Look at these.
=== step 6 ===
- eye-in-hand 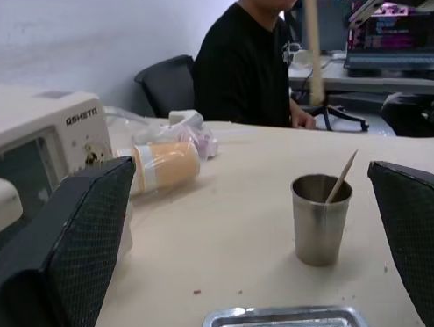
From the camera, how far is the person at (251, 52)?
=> ~91.3 centimeters.
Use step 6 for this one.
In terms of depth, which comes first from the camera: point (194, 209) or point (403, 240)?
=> Point (403, 240).
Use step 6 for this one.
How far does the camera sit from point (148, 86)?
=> ~97.5 centimeters.
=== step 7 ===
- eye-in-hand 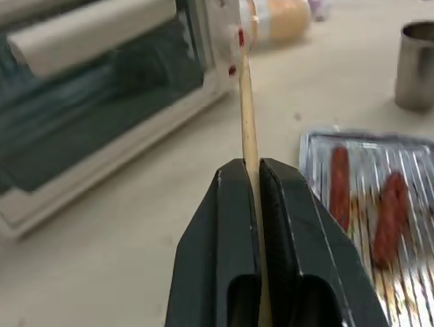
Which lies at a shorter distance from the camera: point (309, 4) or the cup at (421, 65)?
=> The cup at (421, 65).
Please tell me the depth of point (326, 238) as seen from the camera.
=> ~6.6 centimeters.
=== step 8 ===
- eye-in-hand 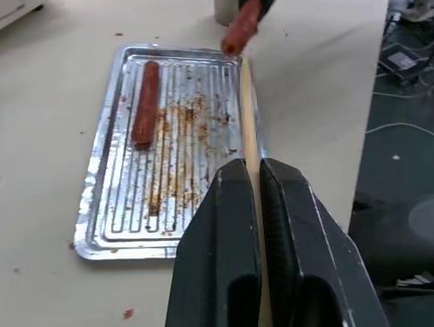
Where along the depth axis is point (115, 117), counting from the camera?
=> ~30.1 centimeters.
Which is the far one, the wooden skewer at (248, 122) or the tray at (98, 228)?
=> The tray.
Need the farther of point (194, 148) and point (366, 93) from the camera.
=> Point (366, 93).
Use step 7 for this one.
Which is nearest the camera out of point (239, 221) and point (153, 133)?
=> Point (239, 221).
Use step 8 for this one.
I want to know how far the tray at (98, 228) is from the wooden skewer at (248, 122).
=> ~15.6 centimeters.
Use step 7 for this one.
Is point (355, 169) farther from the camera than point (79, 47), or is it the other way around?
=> Point (355, 169).
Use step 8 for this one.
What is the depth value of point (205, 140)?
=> ~28.5 centimeters.
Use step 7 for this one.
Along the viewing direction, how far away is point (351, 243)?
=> ~6.6 centimeters.
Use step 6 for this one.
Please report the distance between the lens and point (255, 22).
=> ~92.2 centimeters.
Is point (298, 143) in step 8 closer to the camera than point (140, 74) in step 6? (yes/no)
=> Yes.
